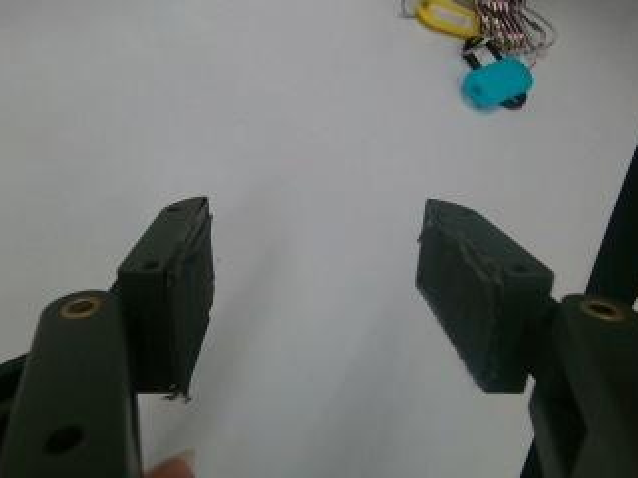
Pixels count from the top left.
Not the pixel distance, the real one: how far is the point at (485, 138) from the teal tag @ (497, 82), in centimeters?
Roughly 3.1 centimeters in a straight line.
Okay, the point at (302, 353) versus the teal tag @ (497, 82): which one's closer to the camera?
It looks like the point at (302, 353) is nearer.
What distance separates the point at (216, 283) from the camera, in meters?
0.155 meters from the camera.
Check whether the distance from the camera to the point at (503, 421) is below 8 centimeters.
No.
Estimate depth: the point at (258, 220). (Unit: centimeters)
Roughly 16.9 centimeters.
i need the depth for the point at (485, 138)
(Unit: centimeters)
Estimated at 22.4 centimeters.
